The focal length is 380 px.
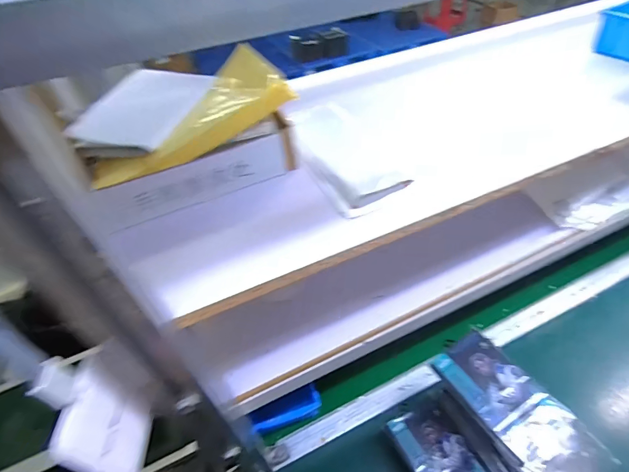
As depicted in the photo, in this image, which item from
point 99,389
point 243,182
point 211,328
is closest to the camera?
point 99,389

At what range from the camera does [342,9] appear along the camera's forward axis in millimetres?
161

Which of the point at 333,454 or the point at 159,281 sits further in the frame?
the point at 333,454

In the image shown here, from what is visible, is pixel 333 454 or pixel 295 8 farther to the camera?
pixel 333 454

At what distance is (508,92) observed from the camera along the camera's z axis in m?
0.594

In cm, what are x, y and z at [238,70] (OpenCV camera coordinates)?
(-9.4, -20.6, 47.9)

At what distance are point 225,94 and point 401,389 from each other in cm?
62.2

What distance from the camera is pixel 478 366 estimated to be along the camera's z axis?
0.537 meters

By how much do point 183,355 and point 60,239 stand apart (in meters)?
0.324

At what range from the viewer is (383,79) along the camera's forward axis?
607mm

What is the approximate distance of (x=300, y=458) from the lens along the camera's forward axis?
0.680 meters

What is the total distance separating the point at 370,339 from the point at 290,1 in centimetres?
52.4

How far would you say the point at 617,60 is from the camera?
585 millimetres

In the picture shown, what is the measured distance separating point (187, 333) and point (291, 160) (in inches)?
9.83

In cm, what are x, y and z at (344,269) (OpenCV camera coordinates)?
(4.9, 5.3, 59.9)

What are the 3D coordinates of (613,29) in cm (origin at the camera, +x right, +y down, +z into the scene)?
(47.3, -32.6, 56.7)

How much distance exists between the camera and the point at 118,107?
47.5cm

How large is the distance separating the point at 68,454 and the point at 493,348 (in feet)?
1.718

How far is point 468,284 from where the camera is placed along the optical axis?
2.094 ft

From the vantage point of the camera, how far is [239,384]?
0.545m

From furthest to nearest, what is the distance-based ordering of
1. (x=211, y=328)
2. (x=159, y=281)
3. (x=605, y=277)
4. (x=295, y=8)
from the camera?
(x=605, y=277)
(x=211, y=328)
(x=159, y=281)
(x=295, y=8)

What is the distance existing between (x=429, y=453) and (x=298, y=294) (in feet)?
1.069

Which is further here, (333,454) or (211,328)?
(333,454)
